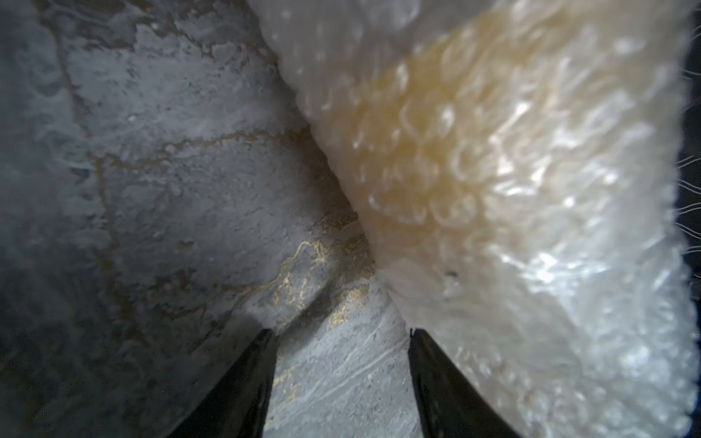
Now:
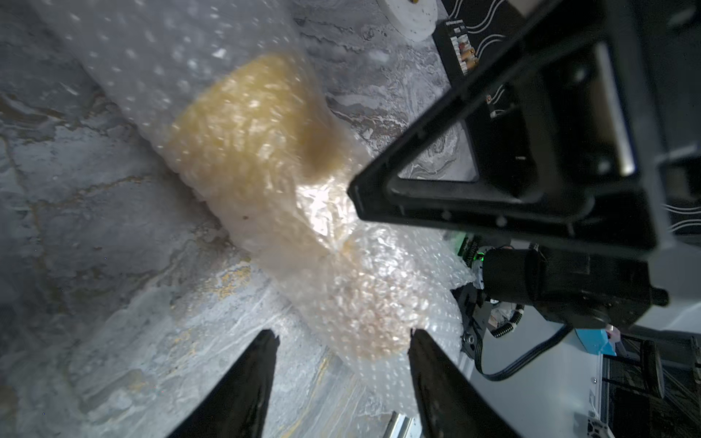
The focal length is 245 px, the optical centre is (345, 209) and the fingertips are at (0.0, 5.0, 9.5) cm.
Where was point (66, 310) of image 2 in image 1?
[140, 335]
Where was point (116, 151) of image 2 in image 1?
[222, 86]
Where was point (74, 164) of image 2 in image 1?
[161, 99]
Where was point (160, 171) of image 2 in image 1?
[279, 129]
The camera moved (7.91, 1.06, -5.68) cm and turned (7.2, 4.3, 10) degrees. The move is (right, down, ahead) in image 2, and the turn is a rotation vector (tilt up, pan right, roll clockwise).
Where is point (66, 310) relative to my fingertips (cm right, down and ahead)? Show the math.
Match in image 1: (140, 335)
Lens distortion: small
With the camera's turn undone = (140, 335) rotated by (-7.2, -4.3, -10) degrees = (118, 430)
Shift in y = 430 - 310 = 120 px
Pixels from centre = 430 - 209 = 221 px
Depth = (focal length * move down - pixels from centre * move ahead) / shift = (245 * 1.06 - 221 * (-5.68)) / 120 = (259.7 - (-1255.28)) / 120 = 1514.98 / 120 = 12.6 cm
Right of the camera: about -14.4 cm
Down from the camera: about 4.9 cm
Offset = (right, down, depth) - fingertips = (-14.4, 4.9, 12.6) - (0.0, 5.0, 9.5) = (-14.4, -0.1, 3.1) cm
If I closed now, would that point be between the fingertips? no
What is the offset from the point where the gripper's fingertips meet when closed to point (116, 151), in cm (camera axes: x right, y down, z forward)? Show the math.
Match in image 1: (222, 86)
Lens distortion: small
With the camera's turn undone = (222, 86) rotated by (-7.2, -4.3, -10) degrees = (188, 142)
Shift in x = 188 - 116 = 72 px
Pixels from centre = 188 - 345 = -157 px
Depth = (focal length * move right - pixels from centre * move ahead) / shift = (245 * 7.91 - (-157) * (-5.68)) / 72 = (1937.95 - 891.76) / 72 = 1046.19 / 72 = 14.5 cm
Right of the camera: about -13.6 cm
Down from the camera: about -3.2 cm
Offset = (right, down, depth) - fingertips = (-13.6, -3.2, 14.5) - (0.0, 5.0, 9.5) = (-13.6, -8.2, 5.0) cm
If I closed now, would that point be between the fingertips? no
